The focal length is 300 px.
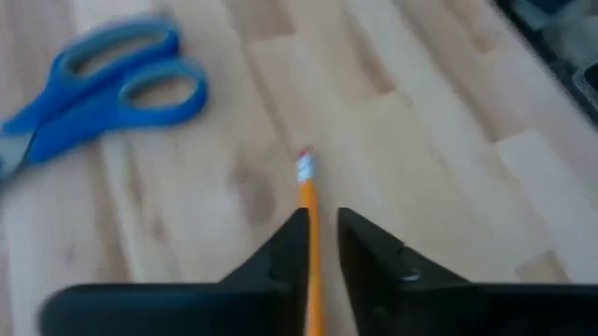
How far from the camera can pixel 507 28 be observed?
0.819 ft

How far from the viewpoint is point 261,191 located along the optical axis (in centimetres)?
15.8

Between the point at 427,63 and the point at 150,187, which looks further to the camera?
the point at 427,63

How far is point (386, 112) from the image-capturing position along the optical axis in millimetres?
192

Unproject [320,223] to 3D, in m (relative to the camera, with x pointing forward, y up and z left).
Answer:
(0.156, -0.027, -0.010)

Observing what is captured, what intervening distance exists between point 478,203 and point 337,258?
0.307 feet

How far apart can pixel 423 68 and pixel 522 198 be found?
0.106 metres

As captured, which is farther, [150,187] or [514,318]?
[150,187]

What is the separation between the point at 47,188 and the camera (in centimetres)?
14.0

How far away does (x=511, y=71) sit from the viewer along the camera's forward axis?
9.01 inches

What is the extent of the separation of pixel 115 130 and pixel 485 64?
25.3cm

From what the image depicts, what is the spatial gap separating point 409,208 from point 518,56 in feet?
0.566

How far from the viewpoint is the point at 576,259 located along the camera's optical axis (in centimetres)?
17.3

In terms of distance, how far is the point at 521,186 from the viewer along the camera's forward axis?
18.8cm

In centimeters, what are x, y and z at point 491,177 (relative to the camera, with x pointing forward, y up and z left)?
(18.6, -0.4, -11.8)

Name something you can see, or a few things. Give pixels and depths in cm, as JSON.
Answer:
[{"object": "pencil", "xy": [309, 194], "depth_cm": 15.8}]

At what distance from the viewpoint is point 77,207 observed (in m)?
0.139

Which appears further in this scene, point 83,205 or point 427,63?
point 427,63
